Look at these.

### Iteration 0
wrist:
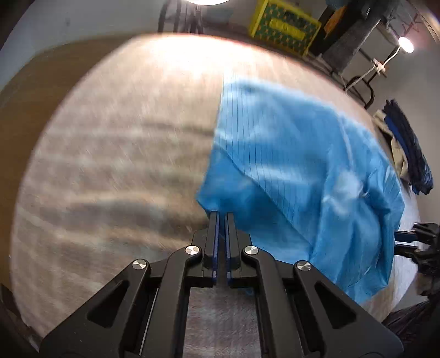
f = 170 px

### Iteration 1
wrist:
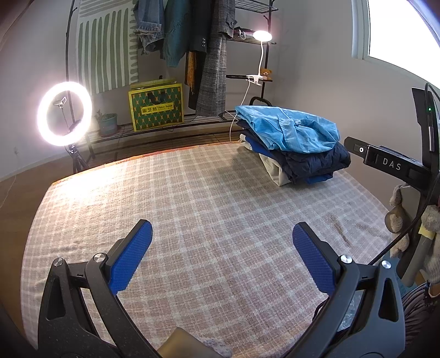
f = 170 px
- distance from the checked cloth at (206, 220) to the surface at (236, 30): 114.0 centimetres
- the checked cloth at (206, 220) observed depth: 38.0 centimetres
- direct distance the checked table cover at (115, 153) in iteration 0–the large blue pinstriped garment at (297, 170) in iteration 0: 19.2 centimetres
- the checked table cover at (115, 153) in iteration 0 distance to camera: 15.8 centimetres
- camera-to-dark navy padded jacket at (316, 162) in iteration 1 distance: 40.9 centimetres
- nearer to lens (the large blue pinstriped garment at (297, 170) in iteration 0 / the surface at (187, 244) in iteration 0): The surface at (187, 244) in iteration 0
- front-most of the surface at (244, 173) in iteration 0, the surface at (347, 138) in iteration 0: The surface at (244, 173) in iteration 0
